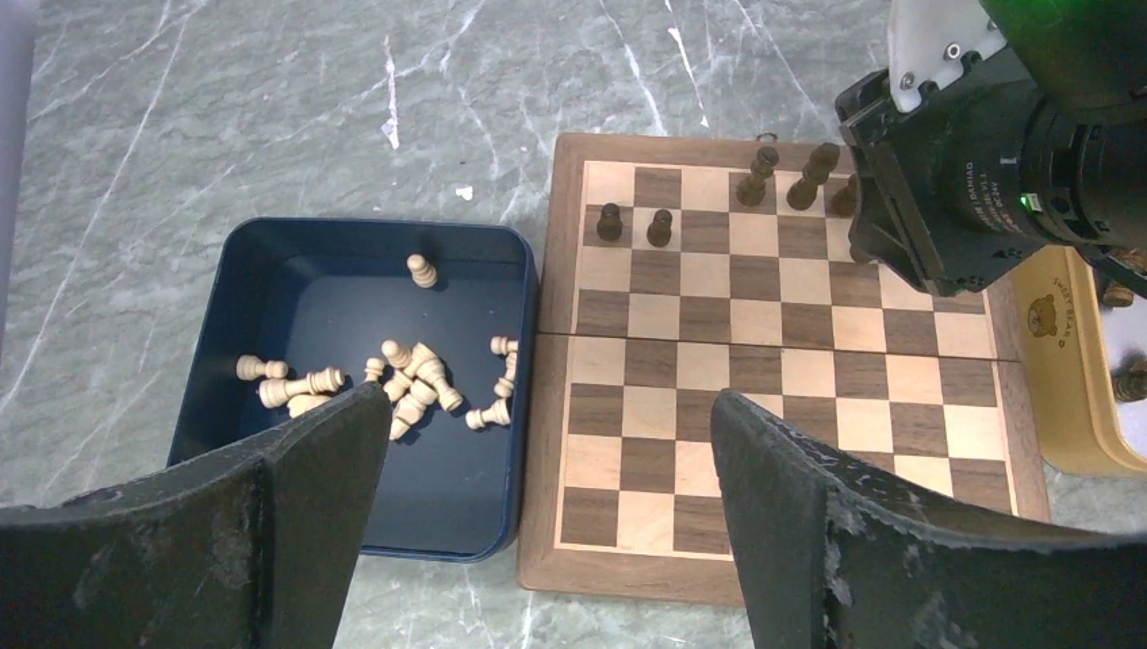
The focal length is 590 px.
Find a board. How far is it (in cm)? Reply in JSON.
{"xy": [747, 310], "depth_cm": 35.4}
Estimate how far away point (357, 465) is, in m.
0.128
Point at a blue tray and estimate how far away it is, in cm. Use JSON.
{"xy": [317, 296], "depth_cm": 39.1}
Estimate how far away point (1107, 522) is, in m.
0.336
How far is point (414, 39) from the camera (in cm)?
45.5
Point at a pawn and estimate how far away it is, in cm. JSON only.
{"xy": [659, 233], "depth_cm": 35.9}
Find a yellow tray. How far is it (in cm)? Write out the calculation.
Location: (1085, 446)
Edge pixels: (1028, 381), (1105, 359)
Size in pixels = sqrt((1105 - 1028)^2 + (381 - 359)^2) = 80 px
True size ≈ 4.3 cm
Distance from the camera = focal length * true size / size in pixels = 590 * 4.3 / 80 = 31.7 cm
